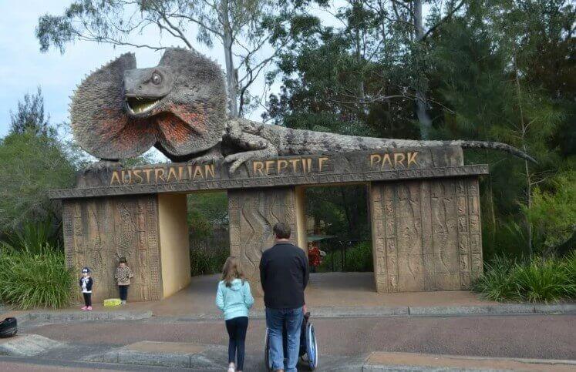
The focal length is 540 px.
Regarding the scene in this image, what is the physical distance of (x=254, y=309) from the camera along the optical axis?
27.9 feet

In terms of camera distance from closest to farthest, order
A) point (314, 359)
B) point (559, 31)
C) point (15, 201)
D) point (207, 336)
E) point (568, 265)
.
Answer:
point (314, 359), point (207, 336), point (568, 265), point (15, 201), point (559, 31)

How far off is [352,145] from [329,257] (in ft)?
24.2

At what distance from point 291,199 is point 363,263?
5598 mm

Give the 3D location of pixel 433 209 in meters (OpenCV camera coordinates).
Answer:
(2.45, 0.39, 9.09)

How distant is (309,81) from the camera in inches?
711

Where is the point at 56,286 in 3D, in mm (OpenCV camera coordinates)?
(-4118, 1784, 9625)

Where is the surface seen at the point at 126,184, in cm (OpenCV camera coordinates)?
(-293, -3, 979)

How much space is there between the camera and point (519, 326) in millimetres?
6562

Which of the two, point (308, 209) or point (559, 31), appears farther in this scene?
point (308, 209)

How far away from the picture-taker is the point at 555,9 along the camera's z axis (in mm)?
15445

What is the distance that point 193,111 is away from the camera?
9.88 meters

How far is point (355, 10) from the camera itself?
18.1 metres

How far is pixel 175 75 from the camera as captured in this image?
9836 millimetres

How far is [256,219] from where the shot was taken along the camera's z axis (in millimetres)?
9508

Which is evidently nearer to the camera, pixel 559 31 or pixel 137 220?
pixel 137 220

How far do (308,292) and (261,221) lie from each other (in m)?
1.63

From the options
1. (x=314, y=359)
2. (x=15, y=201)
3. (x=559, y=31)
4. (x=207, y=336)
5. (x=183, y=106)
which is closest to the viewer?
(x=314, y=359)

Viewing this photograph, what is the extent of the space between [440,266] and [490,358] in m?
3.98

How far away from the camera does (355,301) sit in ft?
28.7

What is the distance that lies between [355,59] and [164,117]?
8.77 metres

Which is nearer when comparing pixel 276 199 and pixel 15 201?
pixel 276 199

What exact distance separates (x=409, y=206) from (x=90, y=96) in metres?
6.16
